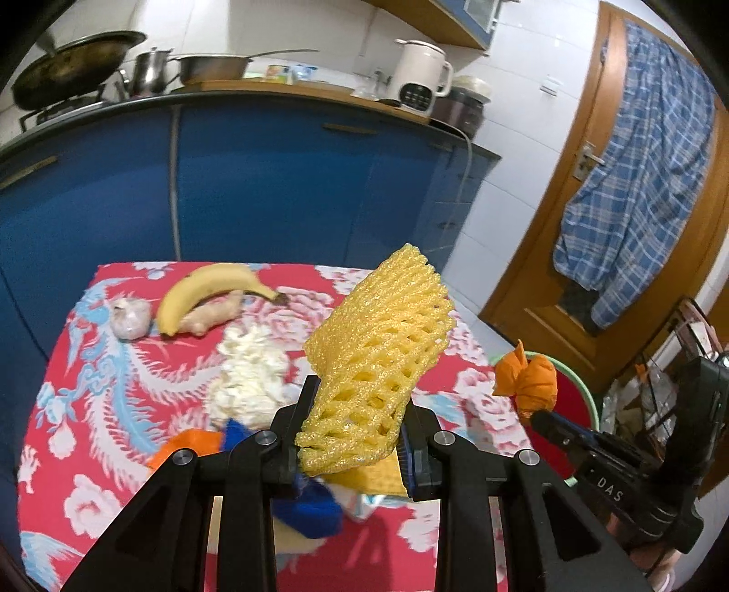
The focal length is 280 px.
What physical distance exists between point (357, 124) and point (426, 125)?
23.1 cm

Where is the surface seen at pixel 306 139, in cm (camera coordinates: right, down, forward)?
(-10.3, -34.7, 48.4)

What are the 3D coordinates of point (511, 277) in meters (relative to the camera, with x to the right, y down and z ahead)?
(0.724, -0.159, 1.182)

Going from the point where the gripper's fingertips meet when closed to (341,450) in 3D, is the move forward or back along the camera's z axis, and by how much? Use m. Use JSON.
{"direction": "back", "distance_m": 0.059}

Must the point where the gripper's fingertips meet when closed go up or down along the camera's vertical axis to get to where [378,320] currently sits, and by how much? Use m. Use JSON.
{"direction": "up", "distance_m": 0.031}

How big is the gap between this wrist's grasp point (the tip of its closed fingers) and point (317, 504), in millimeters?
87

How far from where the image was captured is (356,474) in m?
0.18

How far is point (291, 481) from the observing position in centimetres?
6.2

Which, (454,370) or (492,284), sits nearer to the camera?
(454,370)

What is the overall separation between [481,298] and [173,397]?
1420 millimetres

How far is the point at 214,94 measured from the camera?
288 mm

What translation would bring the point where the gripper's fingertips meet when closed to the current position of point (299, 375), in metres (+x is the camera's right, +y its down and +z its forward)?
(-0.058, 0.029, 0.140)

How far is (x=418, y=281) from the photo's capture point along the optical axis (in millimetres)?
124

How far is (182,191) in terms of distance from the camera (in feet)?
1.27

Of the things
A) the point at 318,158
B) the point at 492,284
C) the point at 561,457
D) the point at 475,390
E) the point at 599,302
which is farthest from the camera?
the point at 492,284

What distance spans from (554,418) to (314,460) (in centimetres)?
18.6

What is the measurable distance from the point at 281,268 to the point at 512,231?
3.770ft

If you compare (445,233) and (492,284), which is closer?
(445,233)

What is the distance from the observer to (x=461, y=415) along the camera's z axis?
0.28 metres

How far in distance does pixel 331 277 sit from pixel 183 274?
0.22 metres

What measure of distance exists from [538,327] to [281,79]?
4.855 feet

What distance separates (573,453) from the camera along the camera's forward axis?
0.12 meters

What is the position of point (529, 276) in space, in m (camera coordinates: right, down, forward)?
(0.783, -0.160, 1.111)

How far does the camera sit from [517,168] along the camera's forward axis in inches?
39.08

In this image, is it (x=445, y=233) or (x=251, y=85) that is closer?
(x=251, y=85)

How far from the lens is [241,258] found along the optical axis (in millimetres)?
573

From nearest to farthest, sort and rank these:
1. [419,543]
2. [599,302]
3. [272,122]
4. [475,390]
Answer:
[419,543] → [475,390] → [272,122] → [599,302]
